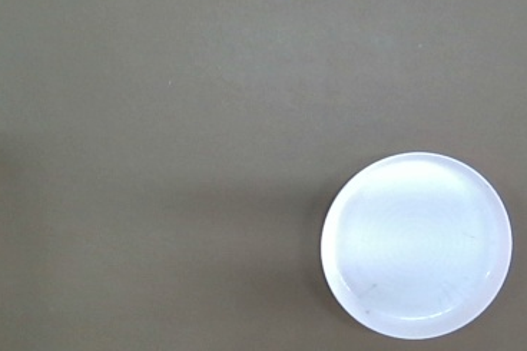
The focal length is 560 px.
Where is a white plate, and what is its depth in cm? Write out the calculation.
Position in the image: (417, 229)
Edges: (321, 245), (510, 245)
Size in the image = 510 - 321 = 189 px
Actual size: about 18.4 cm
Distance from the camera = focal length * actual size / size in the image = 560 * 18.4 / 189 = 54.5 cm
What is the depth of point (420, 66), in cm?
52.9
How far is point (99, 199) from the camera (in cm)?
54.3
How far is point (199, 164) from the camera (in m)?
0.539
